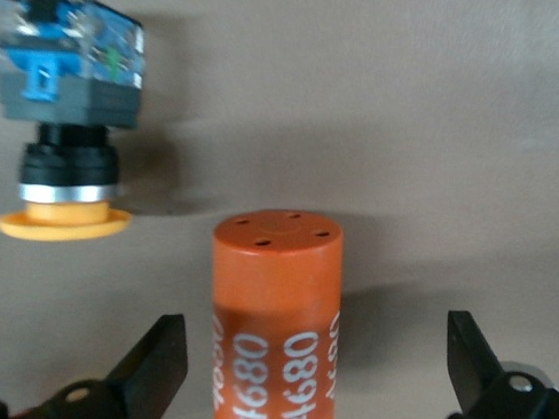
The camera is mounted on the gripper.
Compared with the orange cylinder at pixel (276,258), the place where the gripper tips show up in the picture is lower.
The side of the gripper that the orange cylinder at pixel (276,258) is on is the left.
